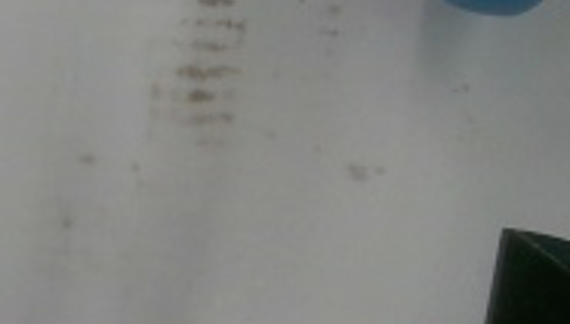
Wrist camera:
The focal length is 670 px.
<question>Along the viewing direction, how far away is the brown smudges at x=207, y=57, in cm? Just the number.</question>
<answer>31.8</answer>
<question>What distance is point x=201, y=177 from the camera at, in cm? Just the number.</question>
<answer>31.2</answer>
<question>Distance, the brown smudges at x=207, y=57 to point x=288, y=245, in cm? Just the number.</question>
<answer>9.5</answer>
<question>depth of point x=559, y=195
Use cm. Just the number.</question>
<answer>32.5</answer>
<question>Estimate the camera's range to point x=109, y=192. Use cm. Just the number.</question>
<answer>30.8</answer>
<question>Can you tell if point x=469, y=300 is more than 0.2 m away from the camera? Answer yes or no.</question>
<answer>Yes</answer>
